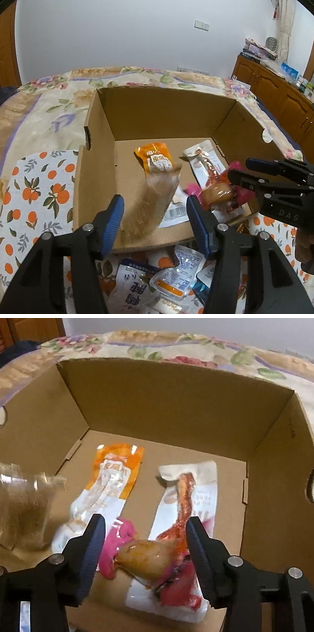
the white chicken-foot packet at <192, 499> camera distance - 0.225 m.
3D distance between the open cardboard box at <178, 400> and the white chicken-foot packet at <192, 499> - 0.116 m.
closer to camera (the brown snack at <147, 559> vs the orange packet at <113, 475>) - The brown snack.
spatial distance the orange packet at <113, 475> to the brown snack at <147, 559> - 0.117 m.
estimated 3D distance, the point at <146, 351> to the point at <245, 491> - 0.576 m.
